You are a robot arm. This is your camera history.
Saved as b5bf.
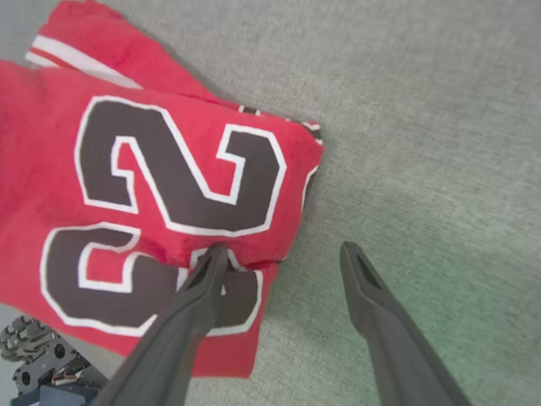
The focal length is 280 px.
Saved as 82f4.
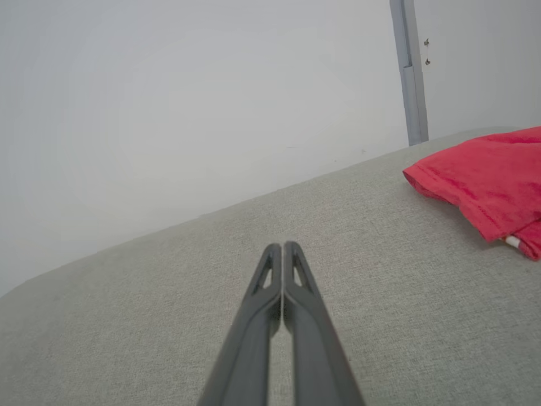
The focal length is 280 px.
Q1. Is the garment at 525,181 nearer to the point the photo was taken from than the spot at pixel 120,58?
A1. Yep.

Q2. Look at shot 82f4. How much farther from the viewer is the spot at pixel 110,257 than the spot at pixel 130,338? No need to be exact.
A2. 0.21 meters.

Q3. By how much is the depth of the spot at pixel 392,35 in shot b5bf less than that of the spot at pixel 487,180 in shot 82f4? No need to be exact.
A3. 0.11 meters.

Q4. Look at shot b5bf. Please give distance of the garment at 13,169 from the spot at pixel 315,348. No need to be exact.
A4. 0.15 meters.

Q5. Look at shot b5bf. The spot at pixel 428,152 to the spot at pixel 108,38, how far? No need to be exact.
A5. 0.17 meters.

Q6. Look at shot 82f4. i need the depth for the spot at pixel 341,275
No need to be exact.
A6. 0.25 meters.

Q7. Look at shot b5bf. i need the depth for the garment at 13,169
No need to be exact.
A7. 0.11 meters.

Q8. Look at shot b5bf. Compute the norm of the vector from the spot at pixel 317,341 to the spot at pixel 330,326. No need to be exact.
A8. 0.01 meters.

